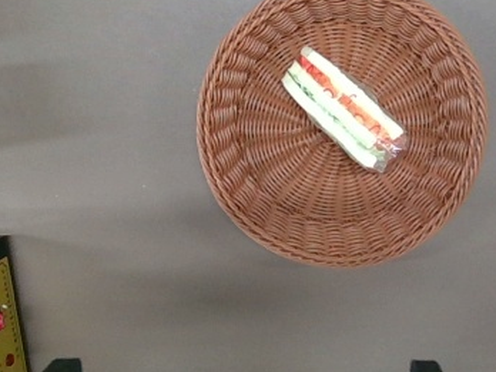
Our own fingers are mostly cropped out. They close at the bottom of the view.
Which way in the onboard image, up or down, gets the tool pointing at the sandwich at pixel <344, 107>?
up
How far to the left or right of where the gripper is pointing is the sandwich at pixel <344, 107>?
right 63 millimetres
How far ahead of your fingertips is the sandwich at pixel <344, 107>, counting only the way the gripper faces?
approx. 365 millimetres
